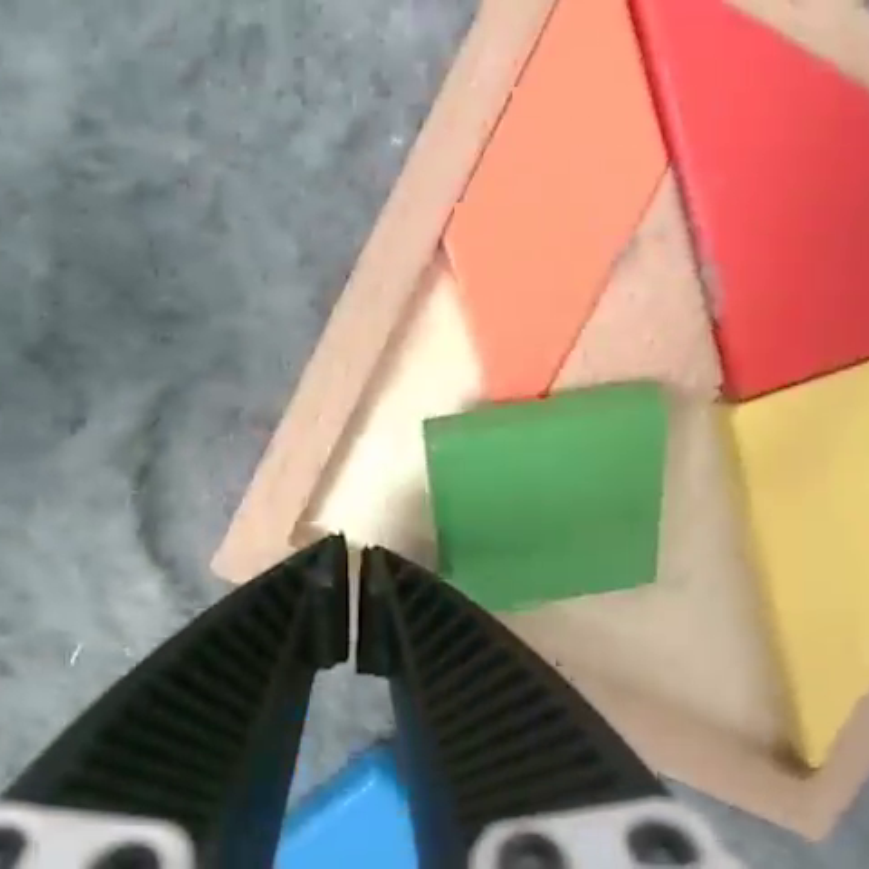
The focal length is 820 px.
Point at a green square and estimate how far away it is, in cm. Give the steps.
Position in the image: (545, 491)
Endpoints: (434, 517), (662, 481)
Apparent size = sqrt((662 - 434)**2 + (517 - 481)**2) = 231 px
True size ~ 3.8 cm
Depth = focal length * true size / apparent size = 820 * 3.8 / 231 = 13.5 cm
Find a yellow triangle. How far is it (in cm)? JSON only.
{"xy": [868, 545], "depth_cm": 14.1}
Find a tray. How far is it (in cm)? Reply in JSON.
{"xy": [370, 334], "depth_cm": 13.2}
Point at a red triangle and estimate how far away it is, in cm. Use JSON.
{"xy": [795, 181], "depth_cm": 12.9}
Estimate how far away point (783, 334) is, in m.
0.133
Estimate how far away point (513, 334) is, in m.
0.135
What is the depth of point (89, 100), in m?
0.130
